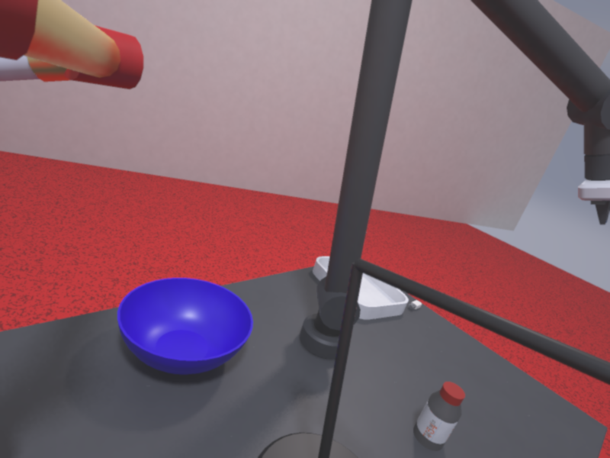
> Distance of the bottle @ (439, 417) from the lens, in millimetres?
514
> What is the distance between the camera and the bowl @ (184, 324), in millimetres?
614
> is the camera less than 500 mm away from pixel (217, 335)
no
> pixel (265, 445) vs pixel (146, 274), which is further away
pixel (146, 274)
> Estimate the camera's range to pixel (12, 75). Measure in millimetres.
436
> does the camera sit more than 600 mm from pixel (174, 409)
no
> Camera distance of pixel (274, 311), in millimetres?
729
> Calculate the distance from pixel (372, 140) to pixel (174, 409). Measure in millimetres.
432
